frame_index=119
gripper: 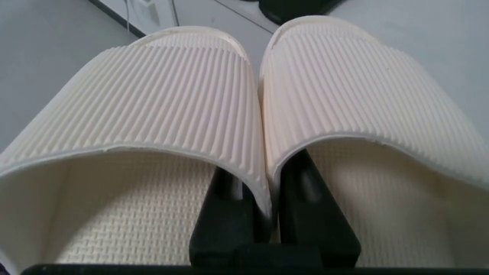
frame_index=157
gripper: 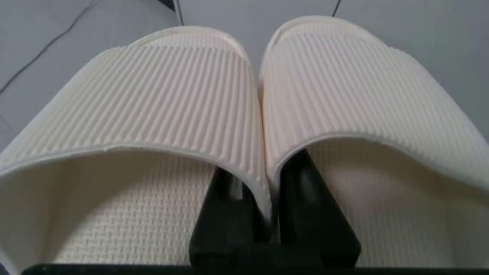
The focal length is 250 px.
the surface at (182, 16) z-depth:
682mm
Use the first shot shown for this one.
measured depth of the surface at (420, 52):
378mm
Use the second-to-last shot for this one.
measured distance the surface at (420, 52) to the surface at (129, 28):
919mm
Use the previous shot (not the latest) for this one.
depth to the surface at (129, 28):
918mm
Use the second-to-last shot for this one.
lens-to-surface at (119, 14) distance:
894mm
